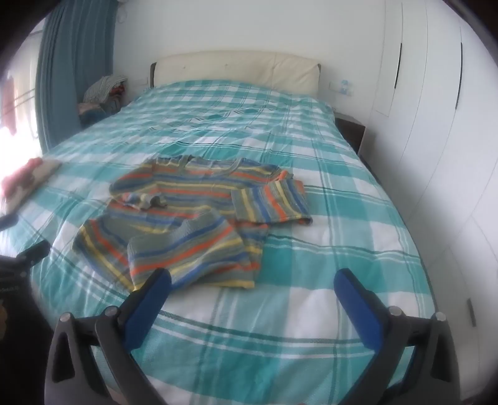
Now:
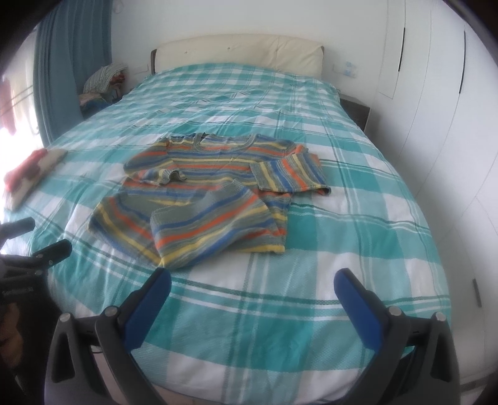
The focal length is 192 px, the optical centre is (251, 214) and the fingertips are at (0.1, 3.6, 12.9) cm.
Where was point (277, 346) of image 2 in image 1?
[241, 379]
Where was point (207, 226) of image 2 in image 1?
[180, 257]
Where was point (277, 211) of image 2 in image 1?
[252, 244]
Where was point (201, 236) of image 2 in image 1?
[173, 267]
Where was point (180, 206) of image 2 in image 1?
[156, 234]
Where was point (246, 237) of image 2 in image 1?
[216, 271]
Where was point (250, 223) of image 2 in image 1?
[222, 257]
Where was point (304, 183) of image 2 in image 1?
[284, 213]
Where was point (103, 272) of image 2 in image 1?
[84, 292]
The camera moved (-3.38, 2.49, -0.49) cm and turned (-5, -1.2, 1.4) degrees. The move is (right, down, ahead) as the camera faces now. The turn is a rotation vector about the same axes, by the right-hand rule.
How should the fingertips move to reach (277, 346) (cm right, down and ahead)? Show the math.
Match in image 1: (241, 379)
Lens distortion: too large to triangulate
Depth by eye ≈ 18.3 cm
Right of the camera ≈ 3.0 cm
Down from the camera ≈ 15.3 cm
Offset = (right, down, depth) - fingertips = (3.0, 15.3, 18.3) - (0.1, 3.6, 12.9) = (2.9, 11.7, 5.4) cm
Between the fingers? no
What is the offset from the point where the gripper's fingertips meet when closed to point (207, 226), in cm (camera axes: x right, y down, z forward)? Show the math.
Match in image 1: (180, 257)
Lens distortion: too large to triangulate
Depth by eye ≈ 28.0 cm
Right of the camera ≈ -6.6 cm
Down from the camera ≈ 1.9 cm
Offset = (right, down, depth) - fingertips = (-6.6, 1.9, 28.0) - (0.1, 3.6, 12.9) = (-6.7, -1.7, 15.1) cm
Between the fingers? no
